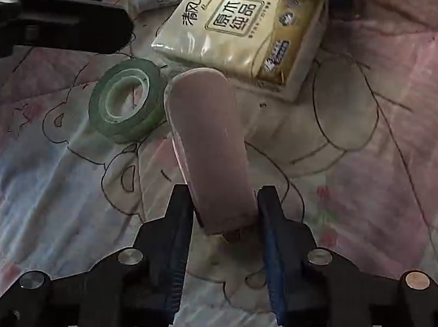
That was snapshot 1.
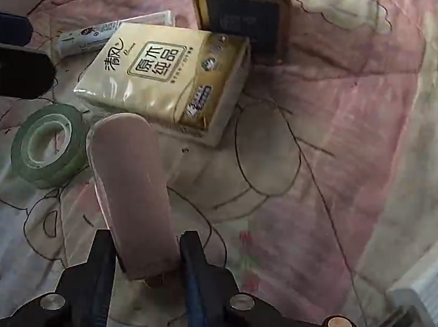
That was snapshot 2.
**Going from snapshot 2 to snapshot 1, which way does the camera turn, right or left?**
Left.

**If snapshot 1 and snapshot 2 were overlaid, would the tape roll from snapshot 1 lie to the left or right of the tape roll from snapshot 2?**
Right.

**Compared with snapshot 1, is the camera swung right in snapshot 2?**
Yes.

